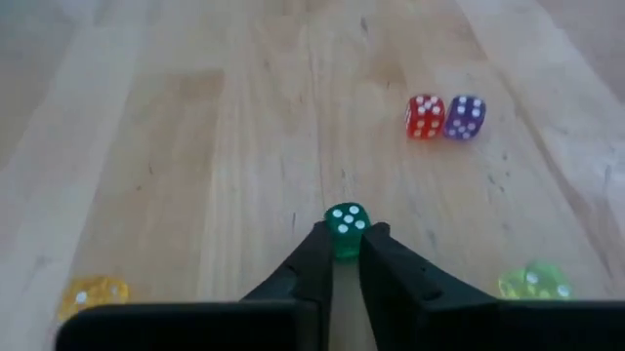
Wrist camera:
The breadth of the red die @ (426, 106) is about 0.015 metres.
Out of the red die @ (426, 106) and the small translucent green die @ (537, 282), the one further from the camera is the red die.
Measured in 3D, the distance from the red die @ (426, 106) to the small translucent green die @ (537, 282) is 0.073 metres.
